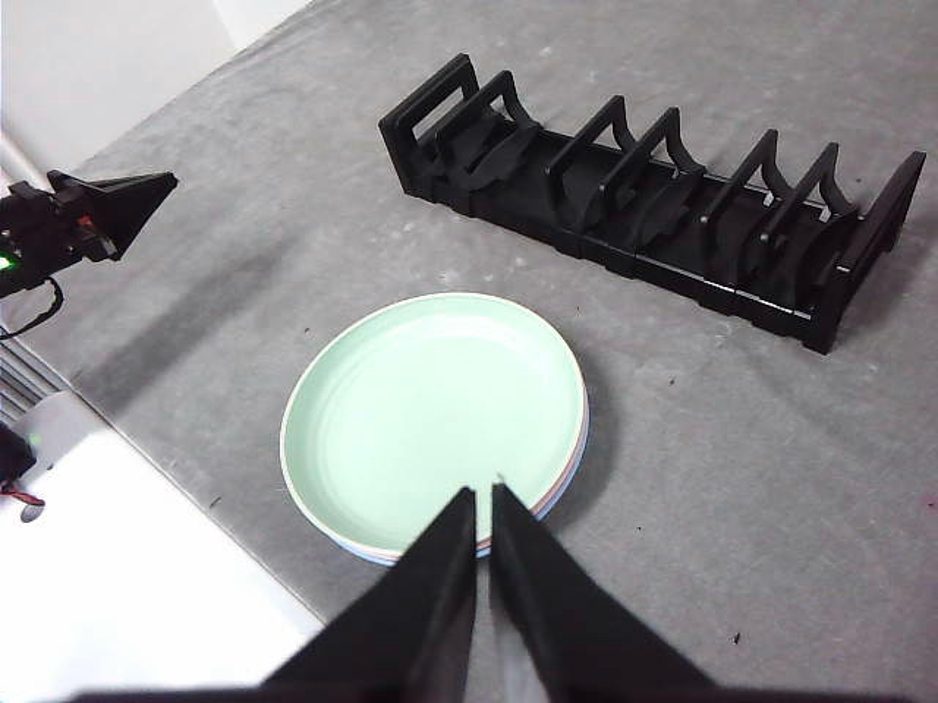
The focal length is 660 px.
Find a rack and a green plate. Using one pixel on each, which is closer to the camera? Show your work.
Rack: pixel (645, 192), depth ≈ 53.3 cm
Green plate: pixel (436, 418), depth ≈ 45.8 cm
Comparison: 45.8 < 53.3
Closer to the camera: green plate
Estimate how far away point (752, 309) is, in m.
0.453
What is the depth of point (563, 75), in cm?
70.5
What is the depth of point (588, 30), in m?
0.750
